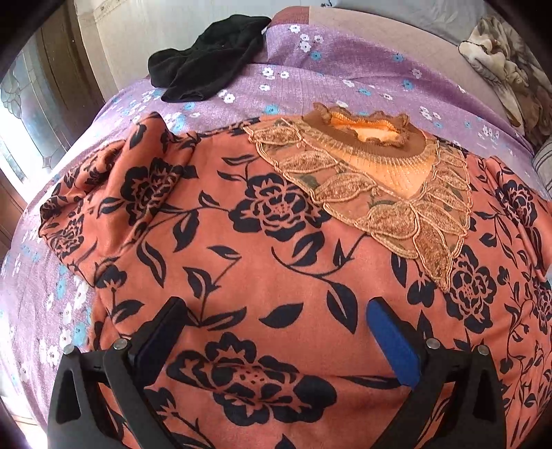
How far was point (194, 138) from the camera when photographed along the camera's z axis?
0.673 feet

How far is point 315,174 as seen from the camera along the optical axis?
0.170m

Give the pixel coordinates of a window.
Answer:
[24,114]

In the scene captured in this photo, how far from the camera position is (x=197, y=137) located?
0.207 m

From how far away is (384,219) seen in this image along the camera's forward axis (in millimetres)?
143

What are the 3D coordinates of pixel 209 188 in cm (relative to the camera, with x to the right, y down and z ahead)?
(-5.5, -4.1, 16.9)

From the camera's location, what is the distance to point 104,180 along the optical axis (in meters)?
0.171

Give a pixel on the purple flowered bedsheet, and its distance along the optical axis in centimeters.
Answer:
[345,79], 29.6 centimeters

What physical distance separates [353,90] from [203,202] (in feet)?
1.053

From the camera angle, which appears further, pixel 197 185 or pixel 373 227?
pixel 197 185

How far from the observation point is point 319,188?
0.529 ft

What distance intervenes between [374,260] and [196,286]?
0.112 meters

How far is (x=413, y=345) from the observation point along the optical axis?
63 millimetres

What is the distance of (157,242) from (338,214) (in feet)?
0.431

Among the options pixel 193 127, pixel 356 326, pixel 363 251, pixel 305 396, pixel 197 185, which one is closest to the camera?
pixel 305 396

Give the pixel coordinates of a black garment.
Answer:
(206,58)

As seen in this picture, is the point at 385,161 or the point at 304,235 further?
the point at 385,161

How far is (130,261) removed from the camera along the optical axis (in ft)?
0.396

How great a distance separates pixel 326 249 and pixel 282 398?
0.297 feet

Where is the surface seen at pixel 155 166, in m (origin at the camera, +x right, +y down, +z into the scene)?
(-0.111, -0.066, 0.166)
